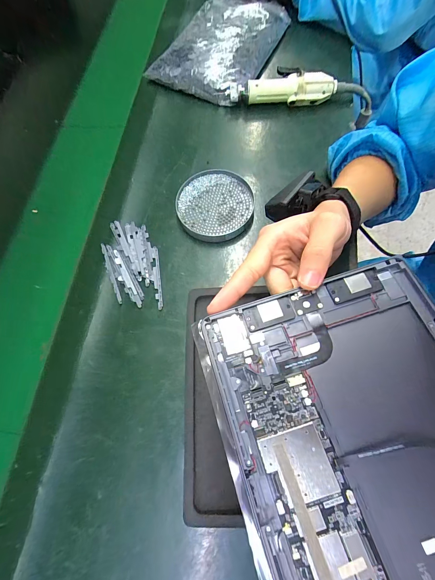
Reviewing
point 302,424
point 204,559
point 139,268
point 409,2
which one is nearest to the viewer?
point 302,424

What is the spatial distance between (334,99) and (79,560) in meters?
0.733

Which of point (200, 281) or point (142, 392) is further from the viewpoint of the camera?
point (200, 281)

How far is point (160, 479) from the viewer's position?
301mm

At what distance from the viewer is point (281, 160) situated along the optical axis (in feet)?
1.437

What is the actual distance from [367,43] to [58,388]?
2.535 ft

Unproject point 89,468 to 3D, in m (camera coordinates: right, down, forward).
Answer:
(-0.146, 0.203, 0.308)

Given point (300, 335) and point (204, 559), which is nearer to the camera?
point (300, 335)

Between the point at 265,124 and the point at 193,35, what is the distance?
0.226 m

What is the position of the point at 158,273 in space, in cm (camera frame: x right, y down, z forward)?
(-8.4, -2.3, 38.2)

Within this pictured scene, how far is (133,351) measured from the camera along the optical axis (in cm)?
35.1

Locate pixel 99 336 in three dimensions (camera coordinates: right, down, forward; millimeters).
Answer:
(-156, 61, 355)

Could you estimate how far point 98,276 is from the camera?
0.381m

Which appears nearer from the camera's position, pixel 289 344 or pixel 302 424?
pixel 302 424

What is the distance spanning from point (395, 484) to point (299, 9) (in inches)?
30.80

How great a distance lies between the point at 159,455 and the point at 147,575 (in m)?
0.106

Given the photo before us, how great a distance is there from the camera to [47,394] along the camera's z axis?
1.092ft

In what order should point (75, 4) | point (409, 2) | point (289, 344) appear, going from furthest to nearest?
point (75, 4) > point (409, 2) > point (289, 344)

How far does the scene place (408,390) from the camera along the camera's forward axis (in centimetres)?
18.9

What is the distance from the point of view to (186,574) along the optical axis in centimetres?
27.0

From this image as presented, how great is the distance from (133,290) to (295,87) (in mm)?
429

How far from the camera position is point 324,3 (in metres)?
0.517

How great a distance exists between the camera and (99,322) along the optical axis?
0.360 m
